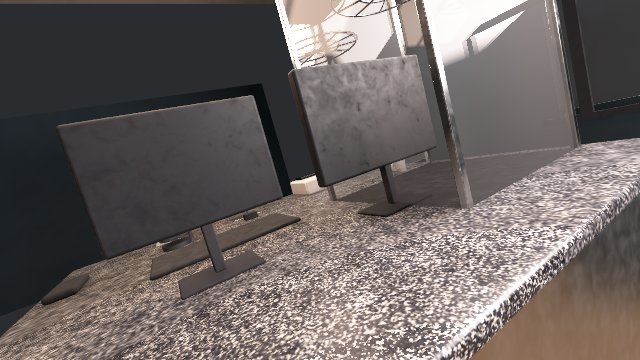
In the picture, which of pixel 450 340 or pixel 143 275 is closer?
pixel 450 340

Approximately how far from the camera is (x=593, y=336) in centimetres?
70.9

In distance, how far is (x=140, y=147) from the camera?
83.3cm

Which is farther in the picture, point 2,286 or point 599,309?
point 2,286

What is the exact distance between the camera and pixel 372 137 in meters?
1.117

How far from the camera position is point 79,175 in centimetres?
76.4

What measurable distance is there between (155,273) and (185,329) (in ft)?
1.822

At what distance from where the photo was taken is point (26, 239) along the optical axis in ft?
15.467

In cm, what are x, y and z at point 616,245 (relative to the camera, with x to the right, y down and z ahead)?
(82.0, 18.1, 79.8)

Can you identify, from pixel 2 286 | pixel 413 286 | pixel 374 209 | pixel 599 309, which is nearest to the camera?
pixel 413 286

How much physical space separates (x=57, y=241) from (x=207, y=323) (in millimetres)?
6020

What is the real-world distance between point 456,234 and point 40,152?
21.359 ft

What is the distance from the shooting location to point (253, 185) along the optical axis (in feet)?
3.241

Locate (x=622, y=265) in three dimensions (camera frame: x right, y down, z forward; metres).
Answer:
(0.854, 0.241, 0.814)

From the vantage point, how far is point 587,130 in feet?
5.046

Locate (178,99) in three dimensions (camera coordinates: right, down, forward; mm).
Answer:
(-2878, -1637, 5868)

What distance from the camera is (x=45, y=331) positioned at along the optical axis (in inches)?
34.30

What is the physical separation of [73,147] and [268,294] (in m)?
0.641

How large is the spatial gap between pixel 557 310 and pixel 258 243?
953mm

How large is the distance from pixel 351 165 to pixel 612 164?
0.861 metres

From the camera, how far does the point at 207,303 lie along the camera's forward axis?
0.753m

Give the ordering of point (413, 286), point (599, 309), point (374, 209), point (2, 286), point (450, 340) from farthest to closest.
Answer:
1. point (2, 286)
2. point (374, 209)
3. point (599, 309)
4. point (413, 286)
5. point (450, 340)

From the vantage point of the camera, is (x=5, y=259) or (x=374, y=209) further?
(x=5, y=259)
